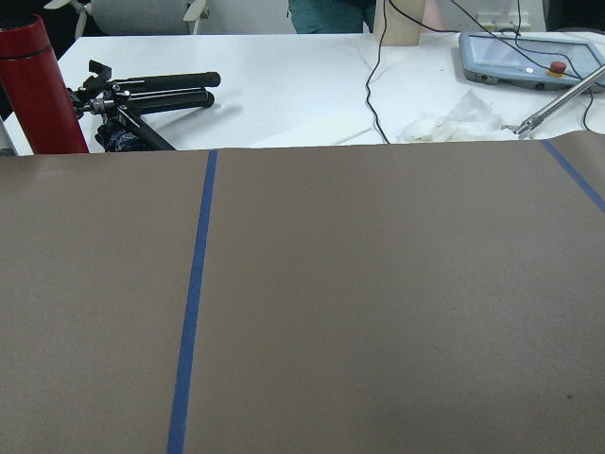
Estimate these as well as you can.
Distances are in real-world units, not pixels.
Q1. How far is pixel <188, 355> to pixel <284, 226>?
A1. 15.2 cm

Q2. Where along the depth axis is pixel <437, 159>, counting from the camera?
A2. 50.5 cm

Q3. Measure the straight-line distance from pixel <313, 267> to pixel <220, 414>.
A3. 14.4 cm

Q4. Estimate how far pixel <437, 159> lies from pixel <475, 43> in the physical scene.
A4. 63.8 cm

Q5. At what distance from the camera does pixel <313, 267> appear?
A5. 38.2 cm

Q6. How far off is pixel <581, 233> from whoever took this picture?
A6. 41.7 cm

Q7. Order pixel <220, 414> and pixel <284, 226> by distance to the camera: which is closest?
A7. pixel <220, 414>

Q8. I'm trying to figure out if pixel <188, 355> or pixel <475, 43> is closer to the camera. Which?
A8. pixel <188, 355>

